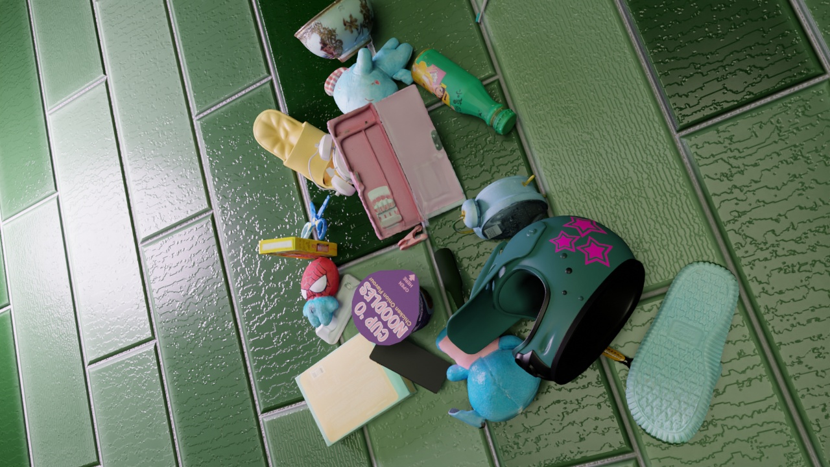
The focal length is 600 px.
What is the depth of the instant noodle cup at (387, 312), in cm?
102.2
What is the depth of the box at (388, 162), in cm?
106.1
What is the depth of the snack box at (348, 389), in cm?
108.3
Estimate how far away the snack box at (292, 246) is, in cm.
109.8
